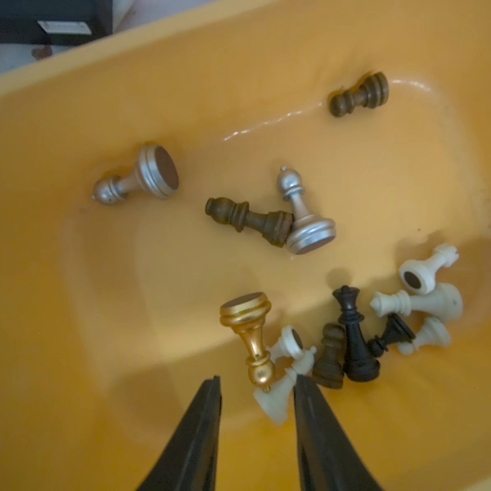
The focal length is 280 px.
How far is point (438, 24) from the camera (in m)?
0.118
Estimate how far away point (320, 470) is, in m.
0.065
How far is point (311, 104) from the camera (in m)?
0.146
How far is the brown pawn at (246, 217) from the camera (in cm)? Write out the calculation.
Real size ≈ 4.3 cm
Edges: (206, 204), (290, 232)
Size in the image = √((290 - 206)² + (232 - 204)²) = 89 px
Depth = focal length × real size / size in the image = 280 × 4.3 / 89 = 13.5 cm
